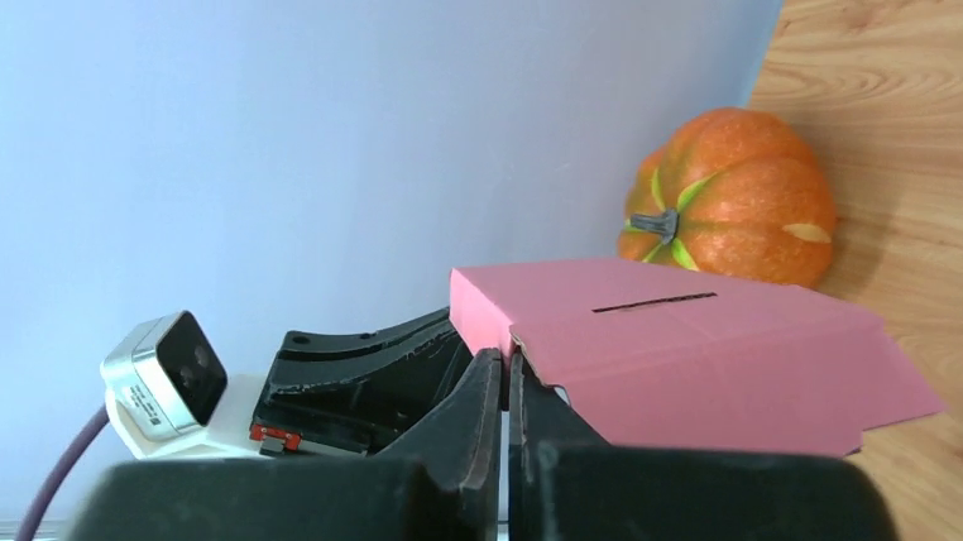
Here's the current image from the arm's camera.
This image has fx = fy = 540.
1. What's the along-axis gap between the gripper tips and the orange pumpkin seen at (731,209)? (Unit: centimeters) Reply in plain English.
Measured along the approach axis, the fingertips are short of the orange pumpkin seen at (731,209) by 26.1 centimeters.
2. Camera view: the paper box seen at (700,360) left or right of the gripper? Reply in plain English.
The paper box seen at (700,360) lies to the gripper's right.
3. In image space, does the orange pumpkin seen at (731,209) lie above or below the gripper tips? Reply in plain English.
In the frame, the orange pumpkin seen at (731,209) is above the gripper tips.
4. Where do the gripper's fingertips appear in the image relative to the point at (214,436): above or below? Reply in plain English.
The gripper's fingertips appear above the point at (214,436) in the image.
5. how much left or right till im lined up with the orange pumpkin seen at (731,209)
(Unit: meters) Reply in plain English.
The TCP must translate sideways to align with the orange pumpkin seen at (731,209), by 0.192 meters to the right.
